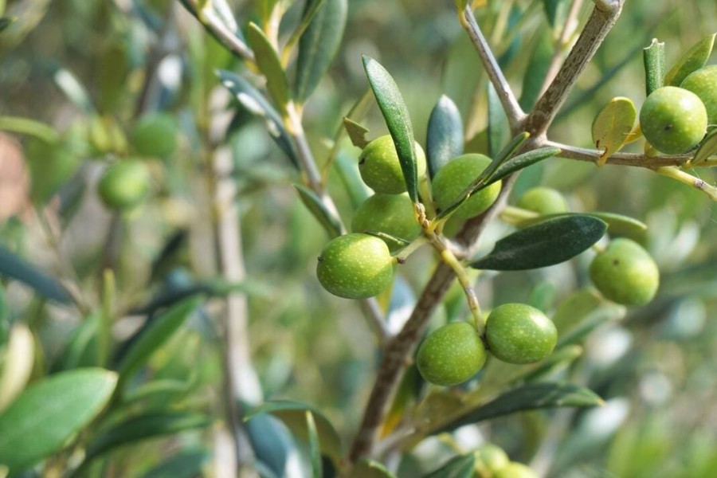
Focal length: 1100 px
The camera is separated from the narrow green leaf near [528, 402] by 13 inches.
The camera is separated from the yellow-green new leaf near [613, 127] by 11 inches.
The camera is separated from the green olive near [355, 266] by 11 inches.
The camera is separated from the olive leaf near [395, 122] by 10 inches.
The camera is separated from the spot at pixel [538, 400] by 13 inches.
The camera is separated from the spot at pixel [68, 390] by 12 inches.
Measured from the camera, the spot at pixel [457, 369] is 11 inches away.
